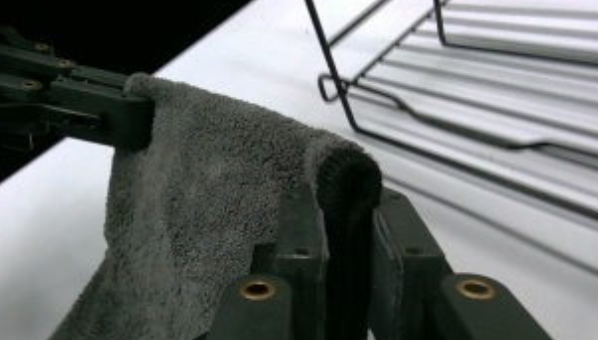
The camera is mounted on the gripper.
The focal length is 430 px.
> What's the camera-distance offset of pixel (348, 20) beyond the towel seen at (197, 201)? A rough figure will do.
25 cm
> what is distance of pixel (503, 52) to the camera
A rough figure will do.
30 cm
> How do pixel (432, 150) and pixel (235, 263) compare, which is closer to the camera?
pixel (235, 263)
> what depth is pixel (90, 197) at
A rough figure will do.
35 cm
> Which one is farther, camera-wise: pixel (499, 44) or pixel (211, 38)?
pixel (211, 38)
